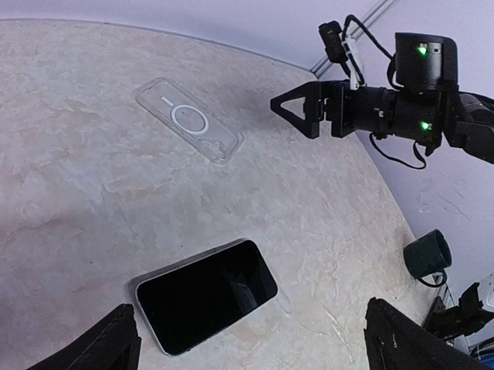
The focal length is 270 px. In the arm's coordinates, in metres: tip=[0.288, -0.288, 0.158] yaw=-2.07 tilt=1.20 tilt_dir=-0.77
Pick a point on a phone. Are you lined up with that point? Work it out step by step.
Phone: pixel (187, 304)
Spot straight below the gripper: (151, 340)
Error right in the image ≈ 0.028 m
Error up in the image ≈ 0.037 m
Image right, in the arm's axes = (cos(yaw), sin(yaw)) = (cos(-2.07), sin(-2.07)) = (-0.479, -0.878)
Image up, in the arm's axes = (-sin(yaw), cos(yaw)) = (0.878, -0.479)
Move = error right × image right + error up × image up = 0.028 × (-0.479, -0.878) + 0.037 × (0.878, -0.479) = (0.019, -0.042) m
Target = tip + move = (0.288, -0.288) + (0.019, -0.042) = (0.307, -0.330) m
Length of the move = √(0.019² + (-0.042)²) = 0.046 m
Lined up (within 0.02 m)? 0.046 ≥ 0.02, so no
